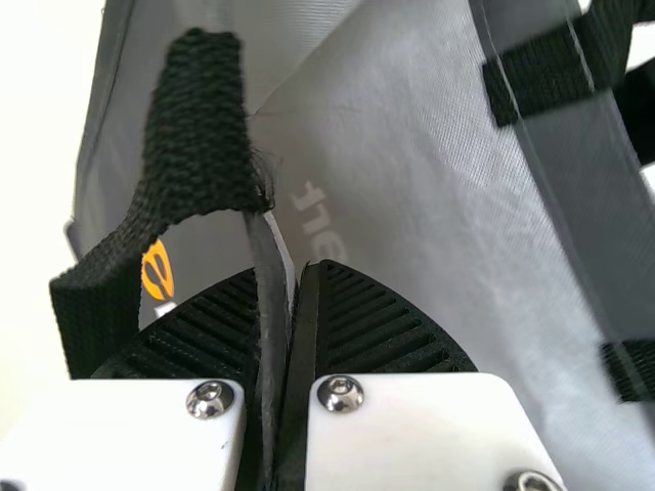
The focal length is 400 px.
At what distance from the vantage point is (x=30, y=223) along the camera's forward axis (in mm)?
393

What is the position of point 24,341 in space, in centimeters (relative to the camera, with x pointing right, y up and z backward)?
(-27.6, -8.8, -36.1)

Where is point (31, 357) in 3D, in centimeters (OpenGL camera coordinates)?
(-26.9, -10.2, -36.0)

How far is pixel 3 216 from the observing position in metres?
0.383

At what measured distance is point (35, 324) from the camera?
1.211 feet

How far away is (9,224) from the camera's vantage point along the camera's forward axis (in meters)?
0.384

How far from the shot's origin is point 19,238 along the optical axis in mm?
384

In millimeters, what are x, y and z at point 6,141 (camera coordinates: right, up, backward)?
(-327, 105, -404)

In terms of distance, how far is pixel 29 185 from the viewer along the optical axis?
0.402 metres

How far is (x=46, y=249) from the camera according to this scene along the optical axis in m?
0.393

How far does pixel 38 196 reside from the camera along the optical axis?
1.323 ft

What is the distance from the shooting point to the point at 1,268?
0.370m
